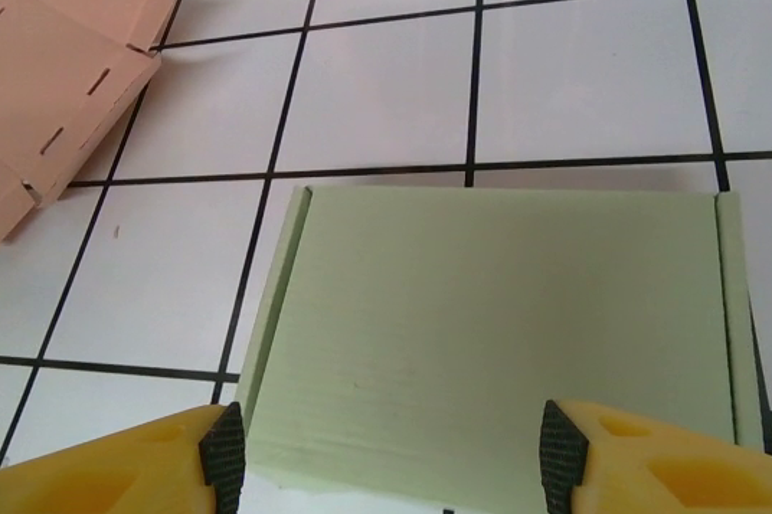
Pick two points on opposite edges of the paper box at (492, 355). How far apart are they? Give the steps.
Actual span: about 14.9 cm
Edge pixels: (249, 350), (753, 361)
Apparent span = sqrt((753 - 249)^2 + (361 - 350)^2) = 504 px
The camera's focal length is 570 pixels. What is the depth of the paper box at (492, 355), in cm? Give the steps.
Depth = focal length * actual span / apparent span = 570 * 14.9 / 504 = 16.9 cm
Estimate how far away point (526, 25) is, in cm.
28.5
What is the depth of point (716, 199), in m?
0.18
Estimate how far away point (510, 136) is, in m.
0.26
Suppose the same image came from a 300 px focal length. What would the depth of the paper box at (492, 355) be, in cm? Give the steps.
Depth = focal length * actual span / apparent span = 300 * 14.9 / 504 = 8.9 cm
